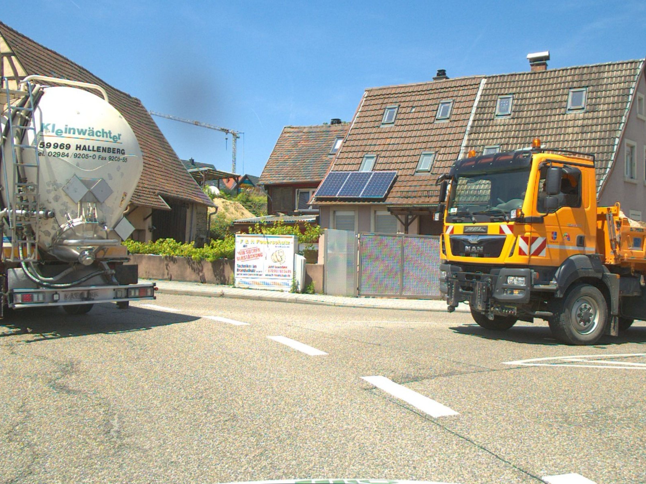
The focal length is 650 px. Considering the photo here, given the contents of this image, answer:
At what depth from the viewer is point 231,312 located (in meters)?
13.5

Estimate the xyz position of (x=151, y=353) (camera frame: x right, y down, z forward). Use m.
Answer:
(-2.23, 1.37, 8.43)

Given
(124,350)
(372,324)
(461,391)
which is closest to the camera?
(461,391)

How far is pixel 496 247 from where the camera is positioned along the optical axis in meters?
10.6

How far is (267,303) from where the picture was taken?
16.5 metres

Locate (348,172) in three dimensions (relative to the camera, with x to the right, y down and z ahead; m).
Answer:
(1.02, -2.67, 26.43)

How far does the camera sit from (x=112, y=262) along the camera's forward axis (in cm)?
1052

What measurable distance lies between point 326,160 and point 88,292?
21428 millimetres

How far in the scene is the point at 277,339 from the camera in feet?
31.4

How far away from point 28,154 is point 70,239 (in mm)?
1286

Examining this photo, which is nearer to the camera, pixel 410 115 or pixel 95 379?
pixel 95 379

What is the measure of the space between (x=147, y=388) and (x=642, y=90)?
23.4m

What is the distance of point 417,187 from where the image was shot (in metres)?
24.5

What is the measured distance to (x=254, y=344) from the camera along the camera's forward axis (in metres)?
9.15

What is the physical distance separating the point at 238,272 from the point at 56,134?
34.0ft

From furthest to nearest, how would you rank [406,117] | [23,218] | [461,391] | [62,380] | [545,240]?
1. [406,117]
2. [545,240]
3. [23,218]
4. [62,380]
5. [461,391]

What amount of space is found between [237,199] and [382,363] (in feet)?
143

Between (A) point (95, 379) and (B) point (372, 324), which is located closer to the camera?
(A) point (95, 379)

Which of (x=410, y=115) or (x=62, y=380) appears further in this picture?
(x=410, y=115)

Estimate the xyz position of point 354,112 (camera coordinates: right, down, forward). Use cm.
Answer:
(139, -541, 2851)

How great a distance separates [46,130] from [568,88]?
20.9 metres

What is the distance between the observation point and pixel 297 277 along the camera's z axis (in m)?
19.0

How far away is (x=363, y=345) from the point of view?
9.29 m
